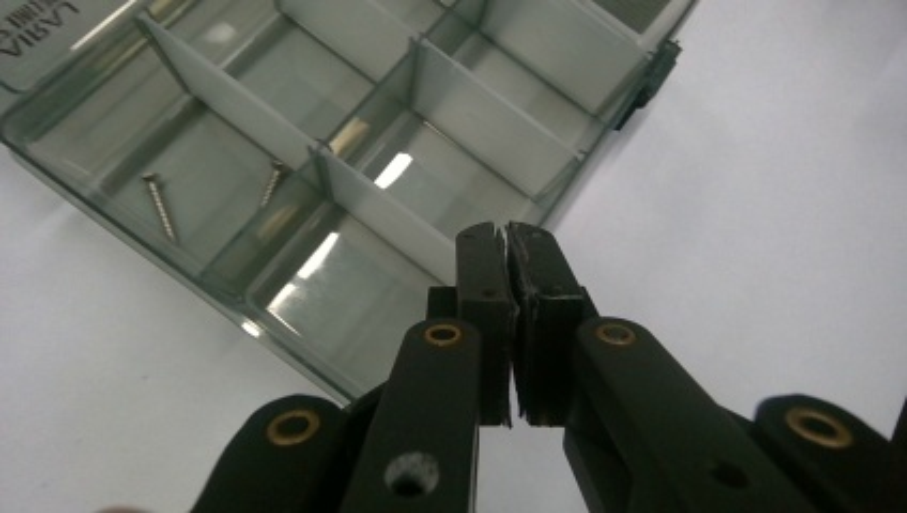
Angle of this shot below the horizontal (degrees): 74
